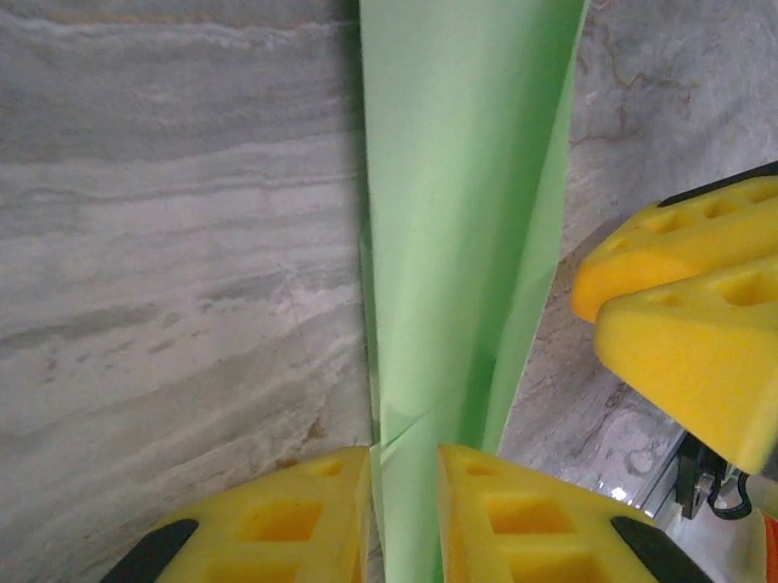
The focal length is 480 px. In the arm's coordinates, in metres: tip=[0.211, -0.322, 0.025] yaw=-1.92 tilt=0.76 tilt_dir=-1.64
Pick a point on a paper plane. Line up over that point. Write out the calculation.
Paper plane: at (462, 219)
Spot straight below the gripper: (362, 445)
Gap right in the picture ≈ 0.028 m
Gap up in the picture ≈ 0.046 m
Picture right, in the arm's axes = (cos(yaw), sin(yaw)) = (cos(-1.92), sin(-1.92)) = (-0.342, -0.940)
Picture up, in the arm's axes = (-sin(yaw), cos(yaw)) = (0.940, -0.342)
Move = gap right × picture right + gap up × picture up = 0.028 × (-0.342, -0.940) + 0.046 × (0.940, -0.342) = (0.034, -0.042) m
Target = tip + move = (0.211, -0.322) + (0.034, -0.042) = (0.245, -0.364) m
Length of the move = √(0.034² + (-0.042)²) = 0.054 m
Lined up already (within 0.02 m)? 0.054 ≥ 0.02, so no
